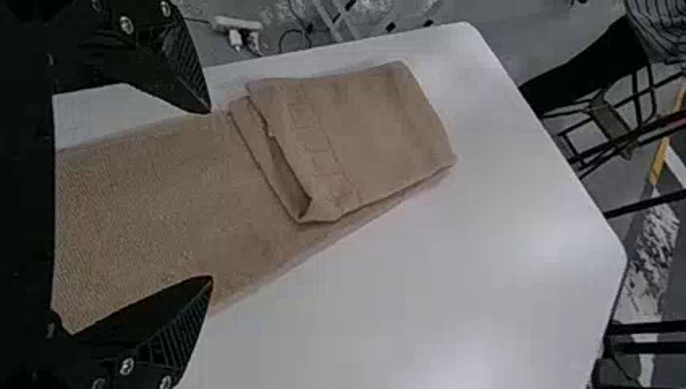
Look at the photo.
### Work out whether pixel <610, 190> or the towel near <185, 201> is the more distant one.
pixel <610, 190>

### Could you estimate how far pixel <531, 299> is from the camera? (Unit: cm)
50.4 cm

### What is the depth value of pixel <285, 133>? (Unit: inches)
14.2 in

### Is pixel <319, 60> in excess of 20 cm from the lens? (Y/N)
Y

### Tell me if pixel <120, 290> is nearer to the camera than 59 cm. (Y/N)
Y

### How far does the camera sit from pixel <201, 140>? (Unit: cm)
32.7 cm

